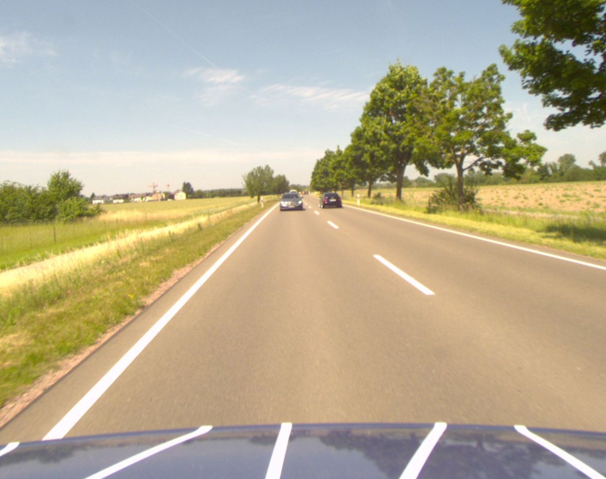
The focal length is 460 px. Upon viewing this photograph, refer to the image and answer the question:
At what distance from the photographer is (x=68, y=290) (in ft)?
27.9

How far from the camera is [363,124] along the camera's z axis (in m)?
38.5

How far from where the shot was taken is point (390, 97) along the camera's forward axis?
37345mm

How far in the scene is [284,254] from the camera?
11.9 meters

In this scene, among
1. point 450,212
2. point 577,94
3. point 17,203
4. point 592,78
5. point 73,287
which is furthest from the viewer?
point 17,203

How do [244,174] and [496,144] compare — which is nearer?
[496,144]

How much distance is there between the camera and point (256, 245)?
14231mm

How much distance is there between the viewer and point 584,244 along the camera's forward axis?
12129mm

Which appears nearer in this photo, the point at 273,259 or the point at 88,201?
the point at 273,259

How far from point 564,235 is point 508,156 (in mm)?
9833

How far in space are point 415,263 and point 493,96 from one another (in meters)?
15.1

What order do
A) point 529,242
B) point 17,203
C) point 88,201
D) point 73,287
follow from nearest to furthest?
point 73,287 → point 529,242 → point 17,203 → point 88,201

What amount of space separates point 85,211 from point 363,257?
44249 millimetres

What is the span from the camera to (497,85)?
2192cm

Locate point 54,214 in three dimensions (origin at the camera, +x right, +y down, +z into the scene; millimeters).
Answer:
(-26264, -2683, 47038)

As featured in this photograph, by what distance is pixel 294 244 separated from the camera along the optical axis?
14246 millimetres

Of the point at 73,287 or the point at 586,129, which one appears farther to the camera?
the point at 586,129

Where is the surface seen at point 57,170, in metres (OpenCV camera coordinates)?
(-28.15, -7.90, 50.53)

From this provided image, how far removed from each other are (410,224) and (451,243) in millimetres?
6930

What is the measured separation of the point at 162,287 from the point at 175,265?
2307 millimetres

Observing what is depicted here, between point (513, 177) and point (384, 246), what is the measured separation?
609 inches

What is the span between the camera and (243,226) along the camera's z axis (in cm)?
2154

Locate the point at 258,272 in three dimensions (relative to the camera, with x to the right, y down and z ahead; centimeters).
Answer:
(-94, 66, 947)
